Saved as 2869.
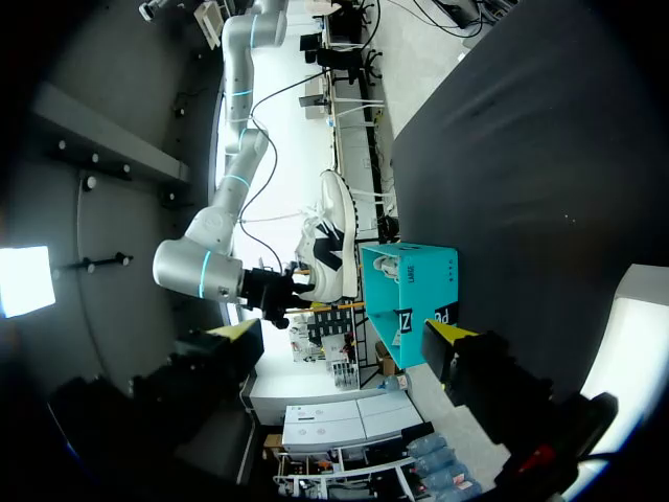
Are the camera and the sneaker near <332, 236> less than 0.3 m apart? No
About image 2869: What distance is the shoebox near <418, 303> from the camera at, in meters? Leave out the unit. 0.46
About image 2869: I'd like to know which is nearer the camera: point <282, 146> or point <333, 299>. point <333, 299>
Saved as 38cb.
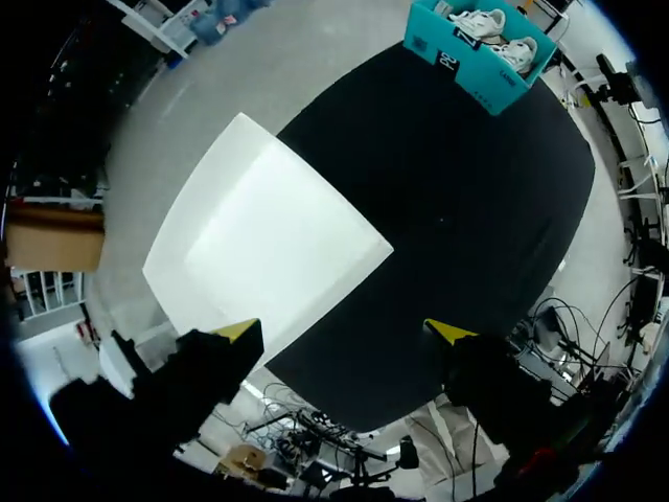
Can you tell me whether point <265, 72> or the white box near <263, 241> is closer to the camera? white box near <263, 241>
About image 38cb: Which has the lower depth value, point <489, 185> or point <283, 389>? point <489, 185>
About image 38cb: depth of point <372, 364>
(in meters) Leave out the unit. 0.43
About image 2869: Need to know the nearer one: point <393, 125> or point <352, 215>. point <352, 215>
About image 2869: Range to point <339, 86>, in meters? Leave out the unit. 3.00
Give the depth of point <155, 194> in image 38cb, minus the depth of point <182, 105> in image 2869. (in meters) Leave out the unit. -1.10
